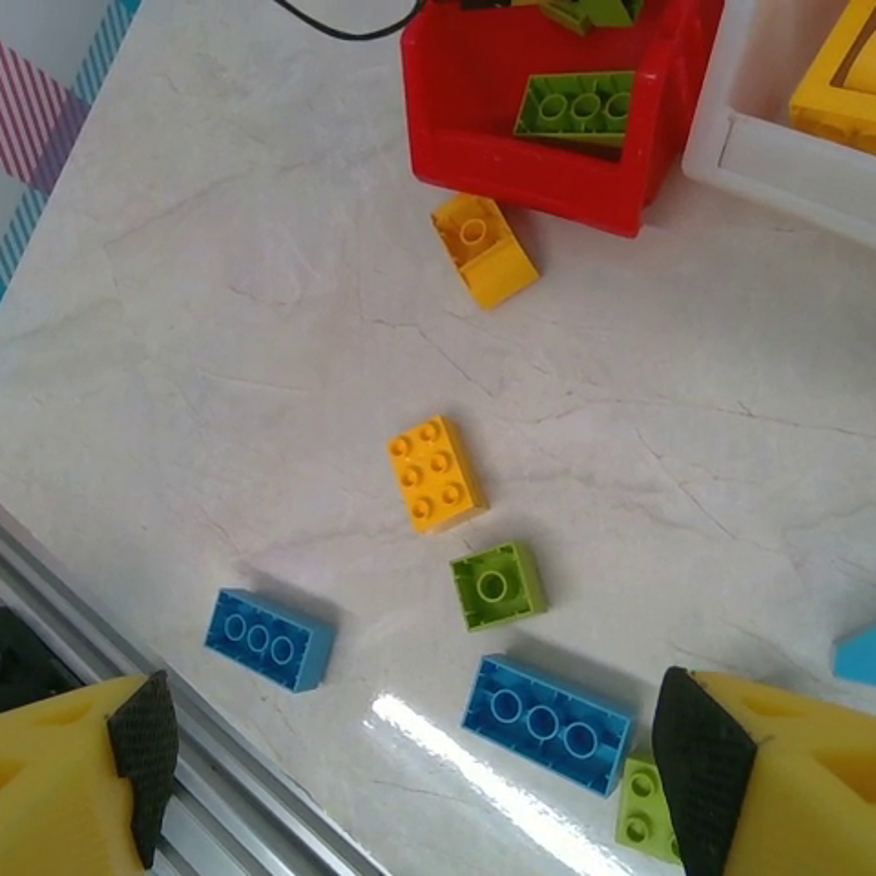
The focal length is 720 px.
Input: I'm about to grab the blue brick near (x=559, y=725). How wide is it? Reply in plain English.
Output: Something like 1.4 in.
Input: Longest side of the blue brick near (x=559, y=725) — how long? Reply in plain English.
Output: Around 2.6 in, longest side.
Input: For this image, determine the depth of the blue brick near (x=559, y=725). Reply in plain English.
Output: The blue brick near (x=559, y=725) sits about 11.2 in away.
